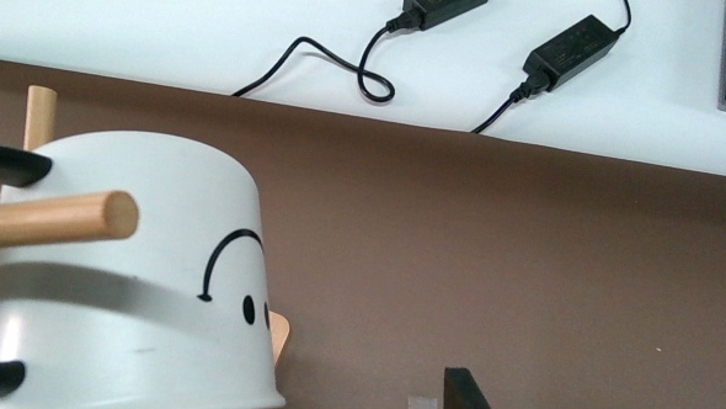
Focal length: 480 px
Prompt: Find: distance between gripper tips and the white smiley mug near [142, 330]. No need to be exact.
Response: Roughly 6 centimetres.

